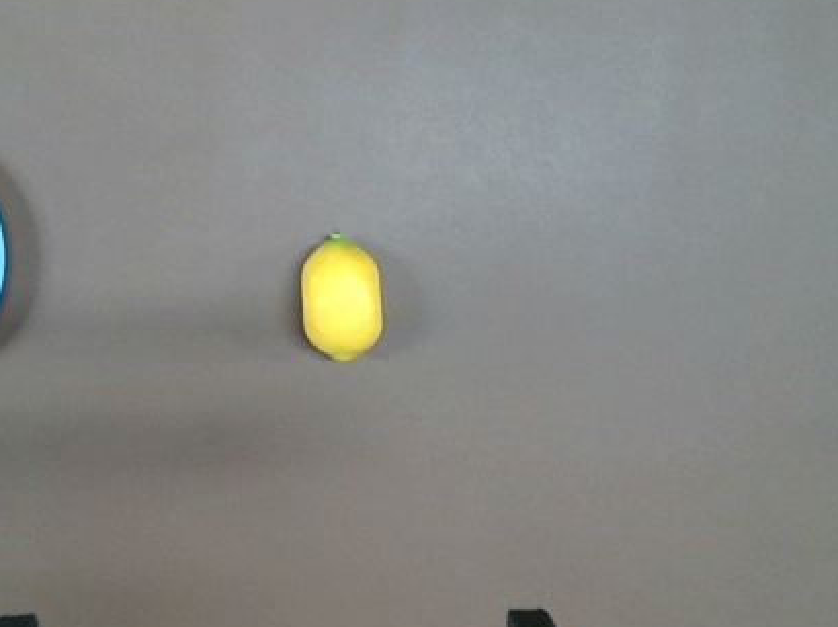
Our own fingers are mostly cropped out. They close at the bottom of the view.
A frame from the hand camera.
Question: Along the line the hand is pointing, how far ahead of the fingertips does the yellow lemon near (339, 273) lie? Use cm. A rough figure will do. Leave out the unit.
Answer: 40

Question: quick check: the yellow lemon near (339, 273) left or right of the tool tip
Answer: right

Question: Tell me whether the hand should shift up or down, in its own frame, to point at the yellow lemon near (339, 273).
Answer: up

